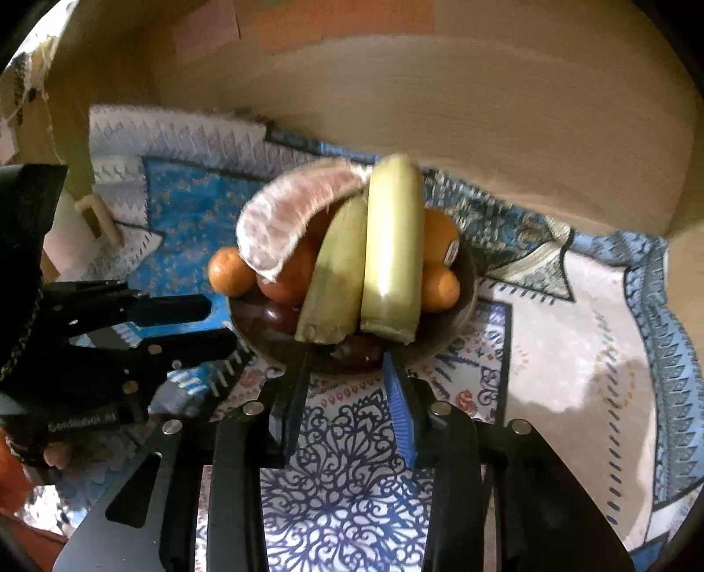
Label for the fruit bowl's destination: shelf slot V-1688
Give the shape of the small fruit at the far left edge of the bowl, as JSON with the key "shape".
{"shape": "round"}
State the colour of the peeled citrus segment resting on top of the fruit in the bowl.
Pale pink
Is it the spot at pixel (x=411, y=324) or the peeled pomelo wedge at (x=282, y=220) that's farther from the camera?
The peeled pomelo wedge at (x=282, y=220)
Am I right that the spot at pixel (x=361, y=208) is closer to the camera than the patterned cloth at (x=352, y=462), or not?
No
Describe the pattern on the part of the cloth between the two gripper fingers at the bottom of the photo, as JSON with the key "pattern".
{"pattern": "swirling scrollwork"}
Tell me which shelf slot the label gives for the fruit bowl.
The label gives shelf slot V-1688 for the fruit bowl.
